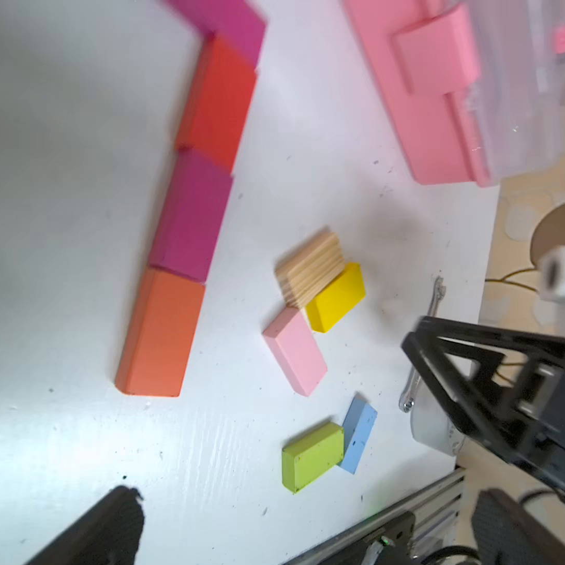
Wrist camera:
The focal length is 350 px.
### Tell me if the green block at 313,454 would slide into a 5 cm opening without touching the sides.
Yes.

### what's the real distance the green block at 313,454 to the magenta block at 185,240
18.2 cm.

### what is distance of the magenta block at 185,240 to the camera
18.1 cm.

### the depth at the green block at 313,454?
27.4 cm.

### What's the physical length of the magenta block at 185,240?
6.0 cm.

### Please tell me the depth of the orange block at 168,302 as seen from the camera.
17.9 cm.

